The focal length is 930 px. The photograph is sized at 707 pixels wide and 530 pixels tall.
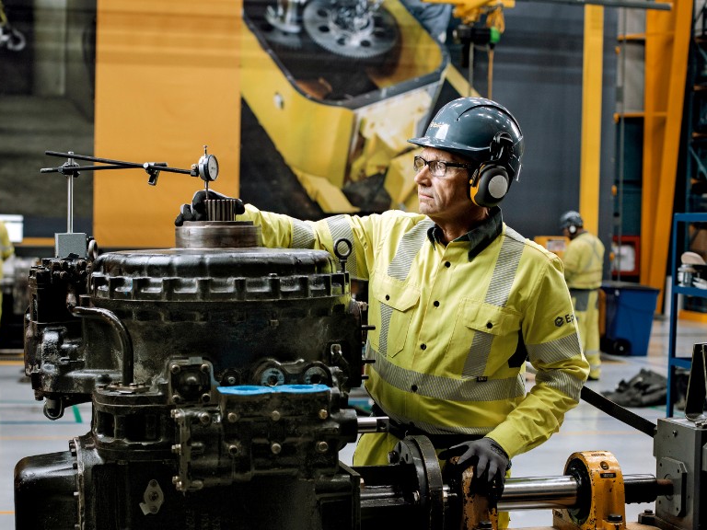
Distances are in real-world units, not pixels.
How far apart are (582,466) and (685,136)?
13538mm

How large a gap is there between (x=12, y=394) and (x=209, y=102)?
367 cm

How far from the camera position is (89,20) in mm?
9454

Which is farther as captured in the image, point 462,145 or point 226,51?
point 226,51

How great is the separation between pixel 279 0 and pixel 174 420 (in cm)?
883

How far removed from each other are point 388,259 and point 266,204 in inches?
296

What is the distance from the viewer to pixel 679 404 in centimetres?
745

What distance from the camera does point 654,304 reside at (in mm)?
10253

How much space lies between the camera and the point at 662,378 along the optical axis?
26.4ft

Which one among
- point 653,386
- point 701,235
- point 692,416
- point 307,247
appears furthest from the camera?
point 701,235

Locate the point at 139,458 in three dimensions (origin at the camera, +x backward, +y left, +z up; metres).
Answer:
(-1.47, 0.34, -0.31)

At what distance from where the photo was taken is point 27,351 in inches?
67.2

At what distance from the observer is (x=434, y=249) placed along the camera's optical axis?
2302mm

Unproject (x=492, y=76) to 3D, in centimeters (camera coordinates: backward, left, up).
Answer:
(-1032, -154, 208)

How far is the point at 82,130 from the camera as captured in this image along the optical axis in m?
9.37

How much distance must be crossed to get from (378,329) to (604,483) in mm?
671

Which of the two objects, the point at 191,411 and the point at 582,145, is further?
the point at 582,145

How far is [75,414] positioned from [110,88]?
384 cm

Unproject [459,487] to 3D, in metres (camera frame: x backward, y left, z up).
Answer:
(-1.77, -0.20, -0.42)

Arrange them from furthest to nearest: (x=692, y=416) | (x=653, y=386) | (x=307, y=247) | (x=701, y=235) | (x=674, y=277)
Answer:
1. (x=701, y=235)
2. (x=653, y=386)
3. (x=674, y=277)
4. (x=307, y=247)
5. (x=692, y=416)

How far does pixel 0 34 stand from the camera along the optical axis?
941cm

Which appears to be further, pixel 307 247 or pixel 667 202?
pixel 667 202

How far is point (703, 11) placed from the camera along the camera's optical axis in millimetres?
13877
